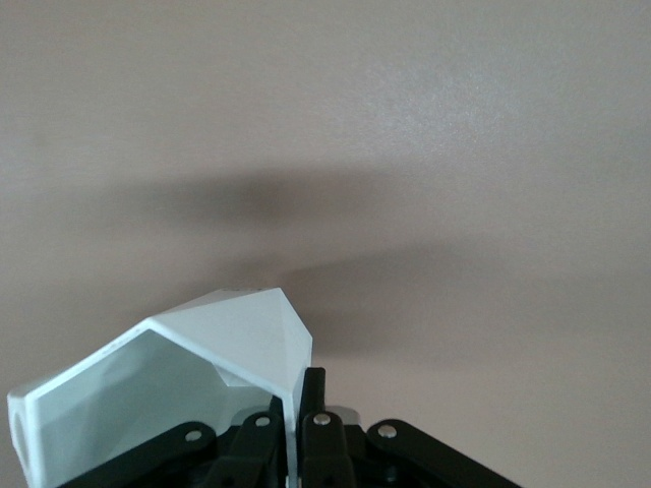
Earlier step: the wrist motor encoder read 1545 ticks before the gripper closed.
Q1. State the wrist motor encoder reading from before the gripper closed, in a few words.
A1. 1545 ticks

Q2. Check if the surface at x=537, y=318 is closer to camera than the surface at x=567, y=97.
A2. no

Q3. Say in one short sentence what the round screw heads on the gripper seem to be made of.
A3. The screw heads seem to be made of metal.

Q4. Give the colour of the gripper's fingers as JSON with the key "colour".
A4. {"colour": "black"}

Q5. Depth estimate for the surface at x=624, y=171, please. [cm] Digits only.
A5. 21.3

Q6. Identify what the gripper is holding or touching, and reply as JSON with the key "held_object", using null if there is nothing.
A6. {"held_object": "white hollow object with flat, angular faces"}

